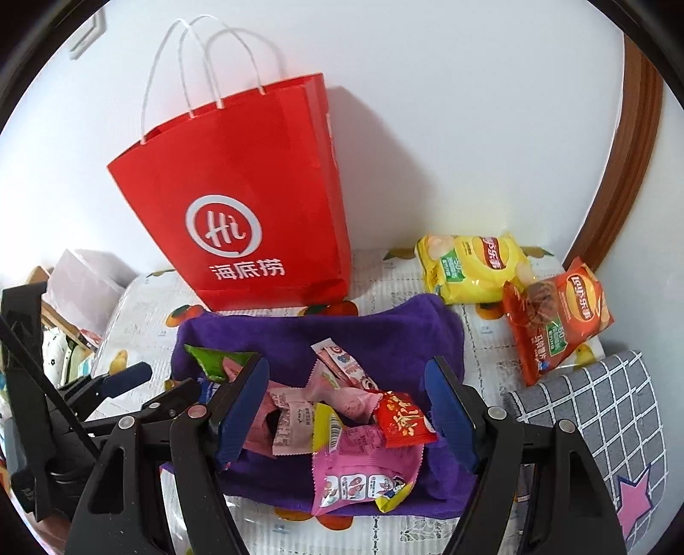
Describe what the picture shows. A two-fingered gripper reaches over a pile of small snack packets on a cloth, with a large paper shopping bag and two bags of chips standing behind it against a white wall.
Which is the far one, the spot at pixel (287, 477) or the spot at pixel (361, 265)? spot at pixel (361, 265)
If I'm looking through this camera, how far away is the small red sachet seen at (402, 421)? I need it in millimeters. 207
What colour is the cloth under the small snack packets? The cloth is purple.
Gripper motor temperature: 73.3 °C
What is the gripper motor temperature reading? 73.3 °C
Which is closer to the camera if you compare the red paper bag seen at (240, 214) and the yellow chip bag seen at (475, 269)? red paper bag
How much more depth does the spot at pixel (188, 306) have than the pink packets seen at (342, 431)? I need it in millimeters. 190
